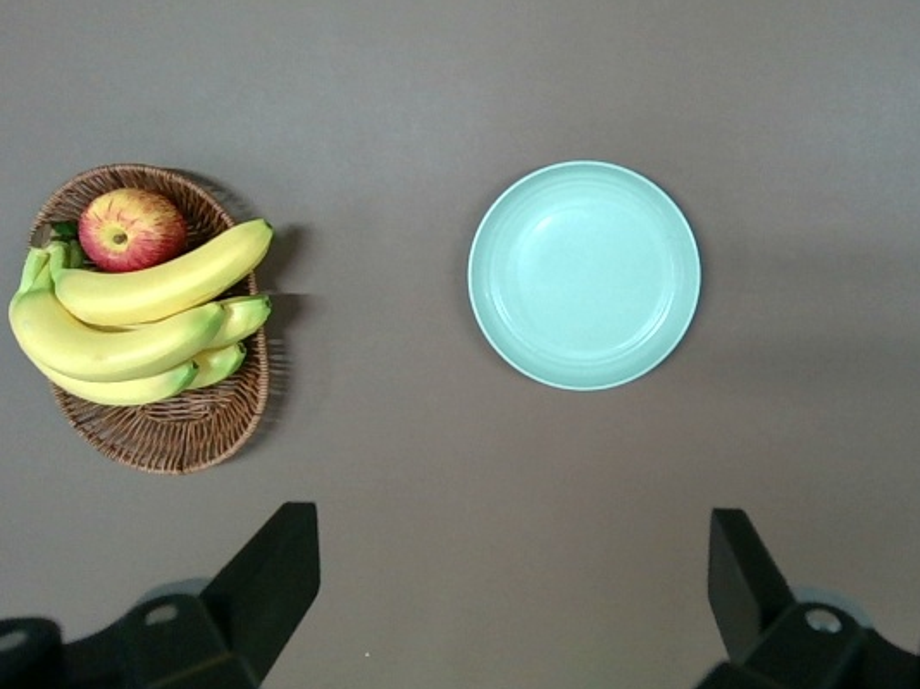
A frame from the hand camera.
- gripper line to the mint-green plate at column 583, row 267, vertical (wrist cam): up 47 millimetres
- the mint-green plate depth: 592 millimetres
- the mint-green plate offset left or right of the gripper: right 33 millimetres
